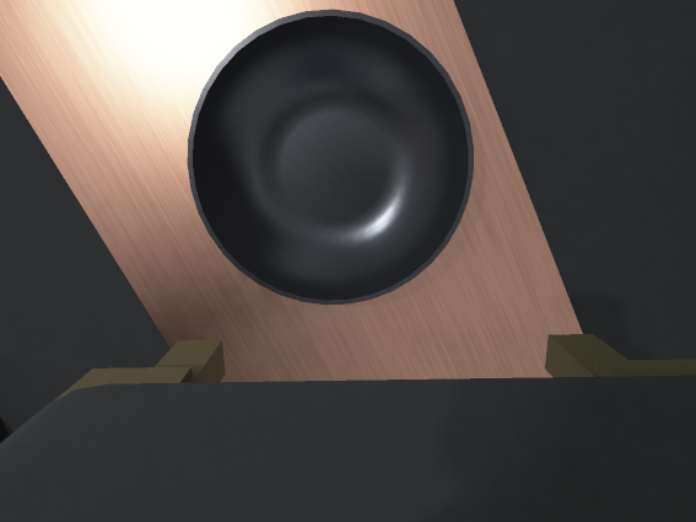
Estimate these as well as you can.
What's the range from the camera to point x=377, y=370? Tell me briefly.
Roughly 310 mm from the viewpoint.
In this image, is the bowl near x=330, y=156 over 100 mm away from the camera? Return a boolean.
true
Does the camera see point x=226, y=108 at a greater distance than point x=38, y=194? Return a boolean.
false
